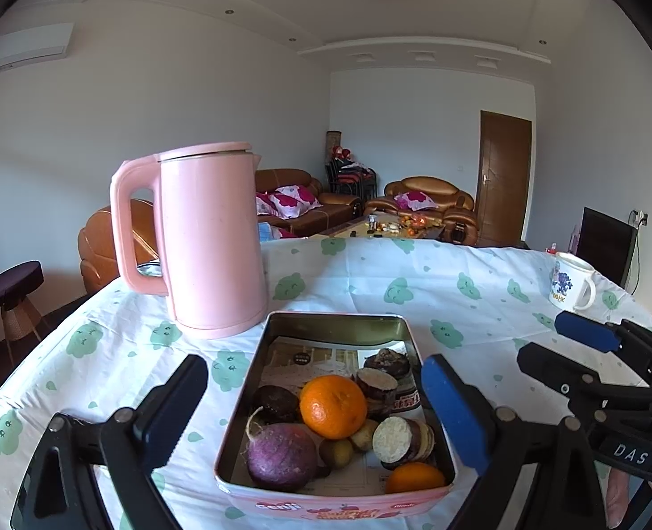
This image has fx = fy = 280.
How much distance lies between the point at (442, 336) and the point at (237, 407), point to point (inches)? about 10.6 inches
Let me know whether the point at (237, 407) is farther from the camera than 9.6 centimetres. yep
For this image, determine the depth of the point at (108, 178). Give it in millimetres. about 1628 millimetres
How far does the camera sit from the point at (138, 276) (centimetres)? about 27.0 centimetres
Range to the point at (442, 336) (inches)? about 12.9 inches
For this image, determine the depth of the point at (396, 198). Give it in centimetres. about 358.6 centimetres
